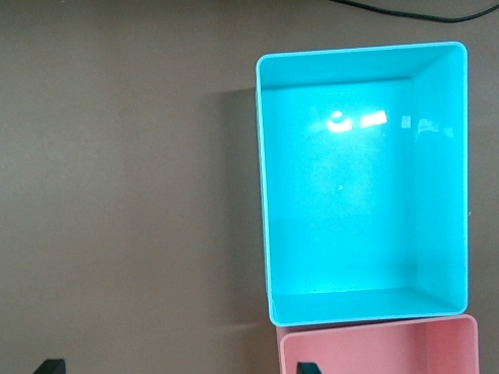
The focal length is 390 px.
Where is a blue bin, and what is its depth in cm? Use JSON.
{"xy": [362, 126], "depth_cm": 54.7}
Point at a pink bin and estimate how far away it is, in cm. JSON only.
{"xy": [409, 371], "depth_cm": 57.0}
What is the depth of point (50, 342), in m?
0.579
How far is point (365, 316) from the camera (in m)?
0.474
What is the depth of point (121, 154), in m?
0.555
